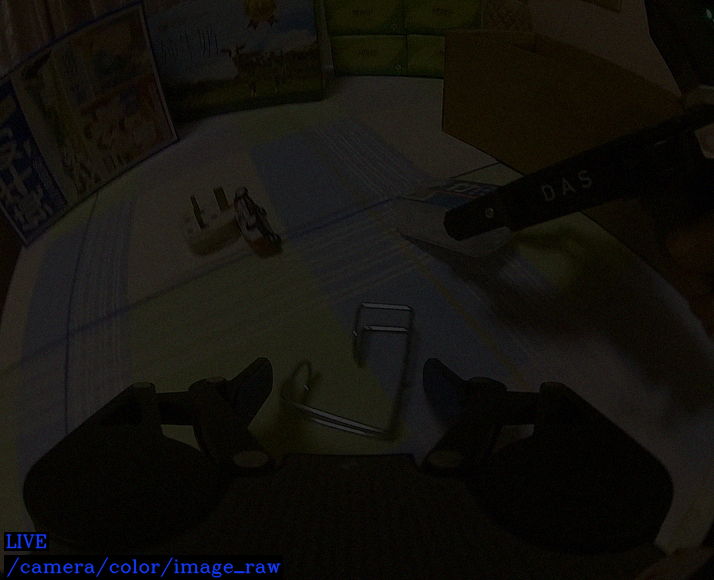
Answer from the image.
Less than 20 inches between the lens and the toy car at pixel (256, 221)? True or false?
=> true
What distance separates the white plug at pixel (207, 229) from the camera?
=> The distance from the camera to the white plug at pixel (207, 229) is 9.6 inches.
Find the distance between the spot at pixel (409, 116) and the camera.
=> From the viewpoint of this photo, the spot at pixel (409, 116) is 15.4 inches away.
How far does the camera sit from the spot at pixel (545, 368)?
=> The estimated depth of the spot at pixel (545, 368) from the camera is 6.7 inches.
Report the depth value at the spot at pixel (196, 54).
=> In camera coordinates, the spot at pixel (196, 54) has a depth of 14.2 inches.
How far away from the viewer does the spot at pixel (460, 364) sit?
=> The spot at pixel (460, 364) lies at roughly 7.1 inches from the camera.
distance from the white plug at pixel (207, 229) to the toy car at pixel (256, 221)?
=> Measured in 3D, the distance from the white plug at pixel (207, 229) to the toy car at pixel (256, 221) is 1.8 inches.
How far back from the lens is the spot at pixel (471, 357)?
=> The estimated depth of the spot at pixel (471, 357) from the camera is 7.2 inches.
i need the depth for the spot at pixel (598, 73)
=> The spot at pixel (598, 73) appears at a camera distance of 11.2 inches.
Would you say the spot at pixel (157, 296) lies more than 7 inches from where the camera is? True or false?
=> true
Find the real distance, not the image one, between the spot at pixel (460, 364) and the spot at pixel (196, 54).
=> The spot at pixel (460, 364) and the spot at pixel (196, 54) are 19.9 inches apart.
